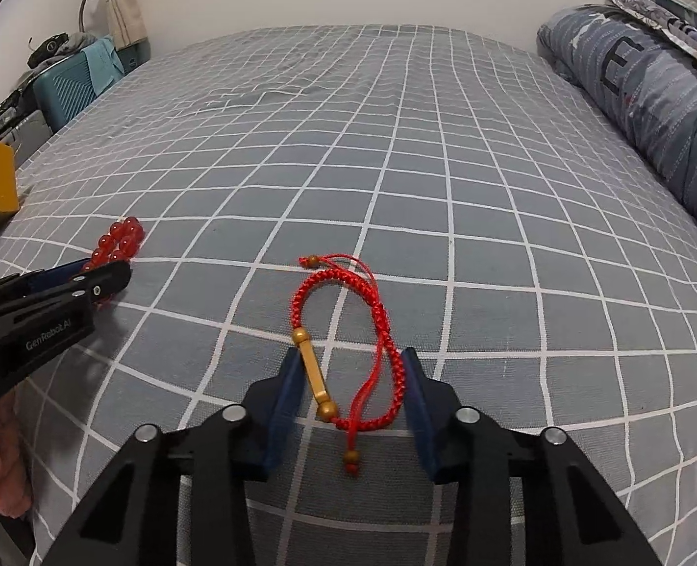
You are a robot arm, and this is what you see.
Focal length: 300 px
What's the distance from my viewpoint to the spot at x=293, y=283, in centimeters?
Close to 14.4 centimeters.

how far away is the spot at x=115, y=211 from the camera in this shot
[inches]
The depth is 7.9 inches.

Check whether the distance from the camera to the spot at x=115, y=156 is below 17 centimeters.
No

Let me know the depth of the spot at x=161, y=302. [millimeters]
It's 137 millimeters away.

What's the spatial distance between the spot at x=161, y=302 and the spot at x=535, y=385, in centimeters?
Estimated: 18.4 centimeters.

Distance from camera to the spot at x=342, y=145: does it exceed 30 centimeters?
No

